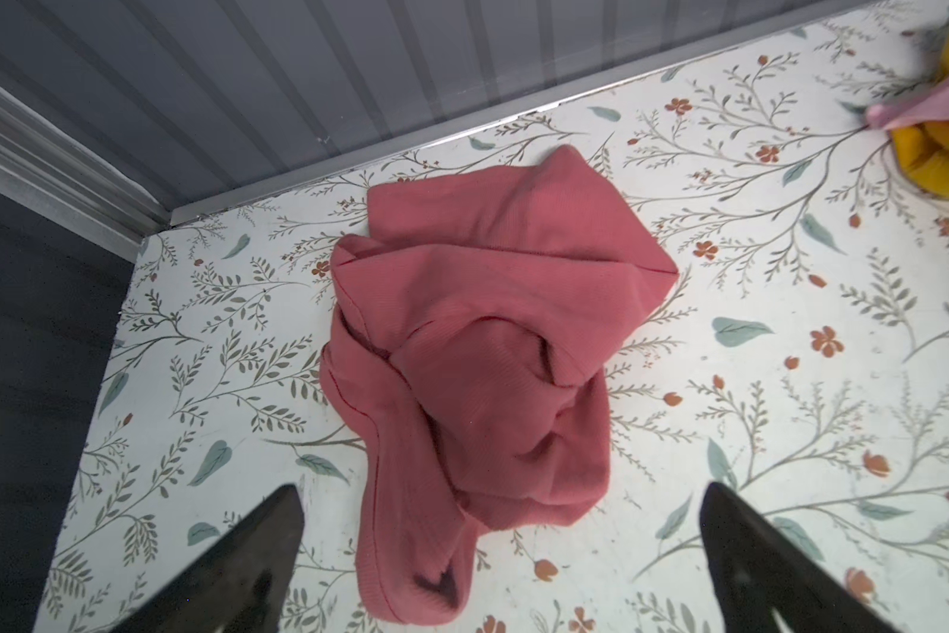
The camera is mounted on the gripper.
1. If we only count the gripper's forward direction, how far is the salmon-red cloth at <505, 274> from the fingertips in mm? Tell me briefly.
139 mm or so.
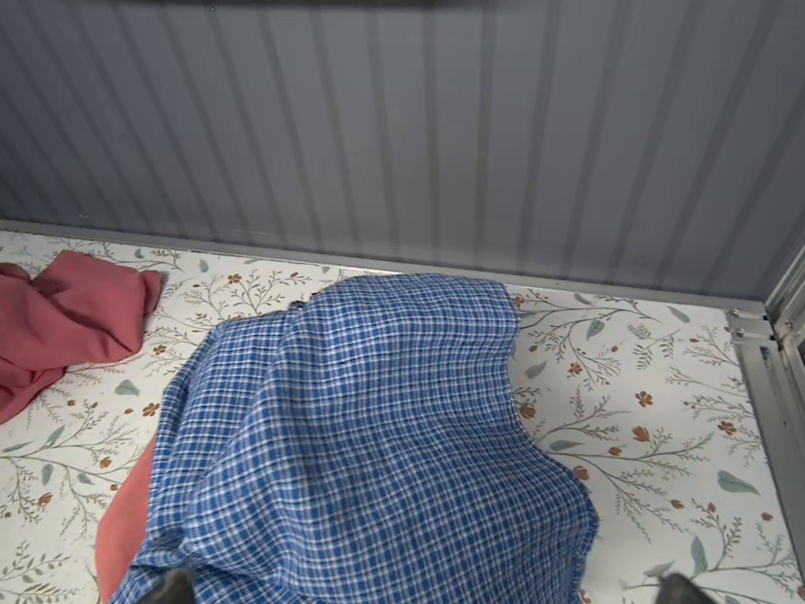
2. If we only count the gripper's forward direction, how far is the paler pink cloth at <124, 529> from the fingertips in mm? Tell me briefly.
158 mm or so.
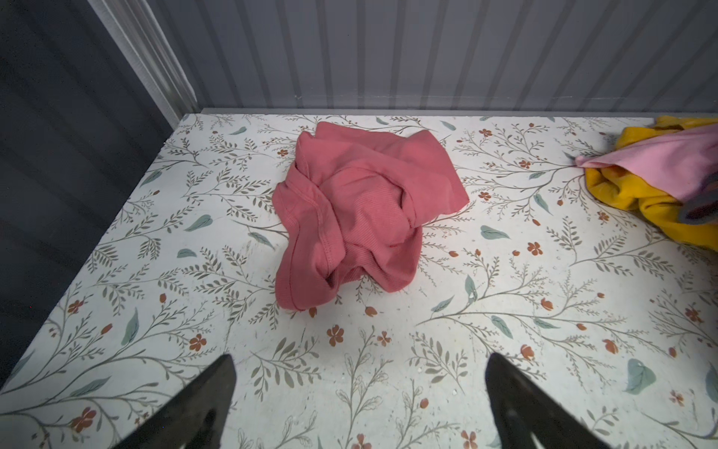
3. If we only count the gripper's forward direction, how far is the paler pink cloth at <367, 184> from the fingertips in mm? Tell me briefly.
166 mm or so.
